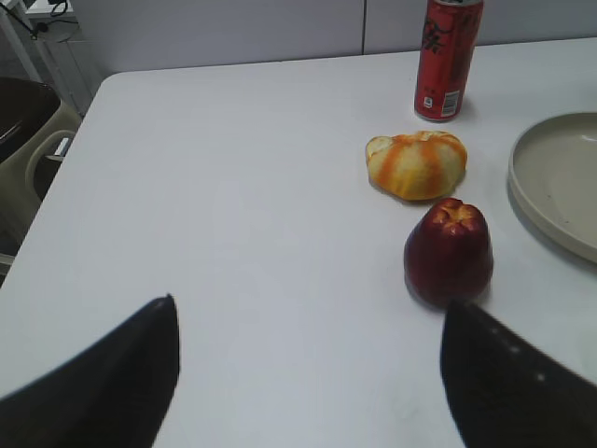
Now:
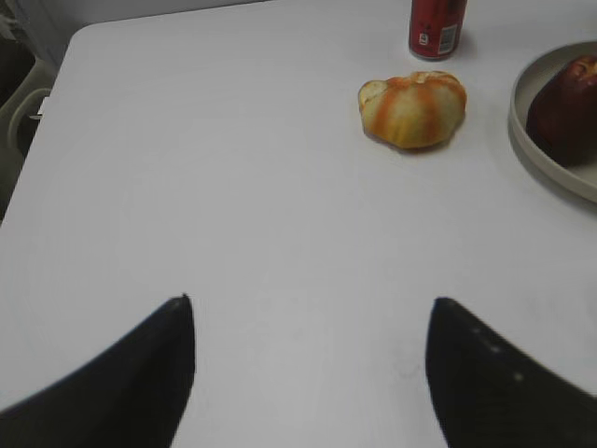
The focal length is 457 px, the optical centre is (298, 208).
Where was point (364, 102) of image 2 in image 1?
[370, 155]
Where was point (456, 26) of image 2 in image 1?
[459, 92]
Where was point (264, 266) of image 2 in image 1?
[267, 305]
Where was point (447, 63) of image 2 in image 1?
[449, 125]
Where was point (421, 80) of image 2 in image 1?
[424, 138]
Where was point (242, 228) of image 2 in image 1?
[247, 267]
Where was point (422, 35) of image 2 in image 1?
[426, 98]
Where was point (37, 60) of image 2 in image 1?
[62, 103]
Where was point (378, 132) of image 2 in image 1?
[383, 183]
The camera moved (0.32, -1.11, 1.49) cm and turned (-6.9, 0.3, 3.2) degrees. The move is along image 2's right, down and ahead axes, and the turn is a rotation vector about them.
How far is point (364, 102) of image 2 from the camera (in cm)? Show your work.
Same point in image 1: (370, 155)
Lens distortion: small
Without the rotation = (370, 155) rotated by (6.9, -0.3, -3.2) degrees = (364, 94)
Parallax in y = 94 − 102 = -8 px, too small to triangulate
Estimated depth ≈ 44.0 cm
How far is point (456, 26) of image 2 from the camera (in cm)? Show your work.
Same point in image 1: (459, 92)
Lens distortion: small
Without the rotation = (459, 92) rotated by (6.9, -0.3, -3.2) degrees = (454, 22)
Parallax in y = 22 − 26 = -4 px, too small to triangulate
Estimated depth ≈ 47.8 cm
